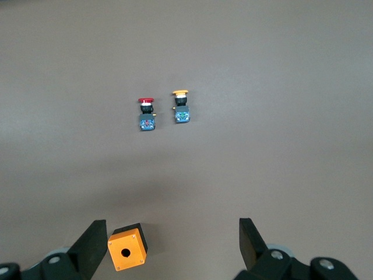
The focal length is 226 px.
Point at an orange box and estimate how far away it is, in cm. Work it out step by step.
Pixel: (127, 247)
Endpoints: (121, 229), (132, 267)
Apparent span = sqrt((132 - 121)^2 + (267 - 229)^2) = 40 px
Actual span: about 9.4 cm
Depth = focal length * actual span / apparent span = 226 * 9.4 / 40 = 53.1 cm
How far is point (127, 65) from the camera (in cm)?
55.7
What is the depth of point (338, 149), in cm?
59.2
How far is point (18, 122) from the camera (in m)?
0.561
